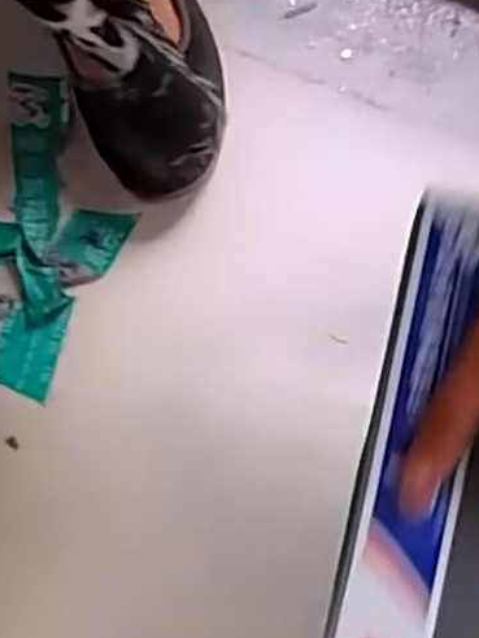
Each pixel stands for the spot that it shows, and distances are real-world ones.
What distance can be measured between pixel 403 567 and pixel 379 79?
14.31 inches

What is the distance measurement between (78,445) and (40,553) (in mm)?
69

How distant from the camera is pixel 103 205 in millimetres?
570

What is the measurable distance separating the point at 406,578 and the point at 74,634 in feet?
0.826

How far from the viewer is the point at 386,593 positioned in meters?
0.350

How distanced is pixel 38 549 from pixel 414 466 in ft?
0.923

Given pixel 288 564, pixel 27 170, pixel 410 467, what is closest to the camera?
pixel 410 467

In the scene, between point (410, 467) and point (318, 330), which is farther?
point (318, 330)

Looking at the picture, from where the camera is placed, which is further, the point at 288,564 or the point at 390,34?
the point at 390,34

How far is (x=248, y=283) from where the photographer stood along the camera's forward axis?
0.567m

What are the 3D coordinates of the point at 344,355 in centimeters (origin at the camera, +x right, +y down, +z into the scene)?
(6.8, 2.4, 55.4)

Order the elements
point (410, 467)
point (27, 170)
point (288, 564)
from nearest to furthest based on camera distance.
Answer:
point (410, 467), point (288, 564), point (27, 170)

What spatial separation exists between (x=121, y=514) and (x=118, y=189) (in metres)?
0.210

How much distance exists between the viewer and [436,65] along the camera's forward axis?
0.593m

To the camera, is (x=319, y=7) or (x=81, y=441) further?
(x=319, y=7)

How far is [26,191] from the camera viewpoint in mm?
576

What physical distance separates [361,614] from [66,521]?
23.8cm

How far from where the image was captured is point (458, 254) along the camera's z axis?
363mm

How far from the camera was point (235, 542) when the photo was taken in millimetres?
525

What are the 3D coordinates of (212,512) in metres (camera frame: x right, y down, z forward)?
(-0.017, 0.121, 0.532)

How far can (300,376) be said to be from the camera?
554 millimetres

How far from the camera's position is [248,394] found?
1.816 feet

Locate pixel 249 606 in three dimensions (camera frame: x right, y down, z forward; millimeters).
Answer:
(6, 173, 512)
